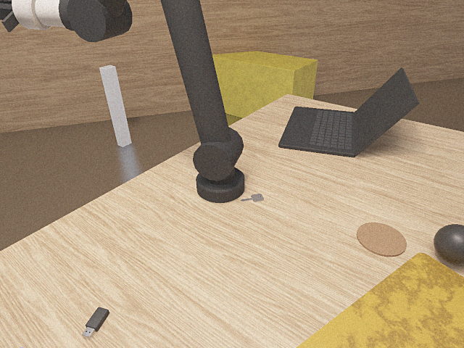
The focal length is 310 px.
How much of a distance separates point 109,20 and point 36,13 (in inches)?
6.27

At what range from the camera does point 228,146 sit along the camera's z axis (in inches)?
24.85

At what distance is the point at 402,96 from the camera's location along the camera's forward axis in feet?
2.639

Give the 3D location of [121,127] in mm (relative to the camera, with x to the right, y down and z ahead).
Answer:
(-759, -316, 2161)

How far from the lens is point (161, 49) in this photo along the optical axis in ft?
8.099

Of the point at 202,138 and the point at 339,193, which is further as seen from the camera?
the point at 339,193

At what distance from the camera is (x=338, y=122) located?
0.995m

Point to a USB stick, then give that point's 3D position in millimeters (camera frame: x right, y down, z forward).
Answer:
(96, 322), at (-192, 209, 445)

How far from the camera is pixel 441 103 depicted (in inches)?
111.49

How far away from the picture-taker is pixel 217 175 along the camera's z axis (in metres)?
0.650

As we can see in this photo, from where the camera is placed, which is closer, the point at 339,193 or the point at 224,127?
the point at 224,127

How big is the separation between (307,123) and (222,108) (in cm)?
46.1

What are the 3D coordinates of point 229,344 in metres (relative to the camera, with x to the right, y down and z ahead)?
(-0.003, 0.230, 0.426)

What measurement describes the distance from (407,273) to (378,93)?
2.136ft

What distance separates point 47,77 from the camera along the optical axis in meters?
2.350

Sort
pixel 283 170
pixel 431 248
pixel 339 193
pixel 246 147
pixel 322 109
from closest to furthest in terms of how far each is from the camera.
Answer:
pixel 431 248
pixel 339 193
pixel 283 170
pixel 246 147
pixel 322 109

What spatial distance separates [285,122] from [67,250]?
0.728 meters

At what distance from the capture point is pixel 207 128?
61.4cm
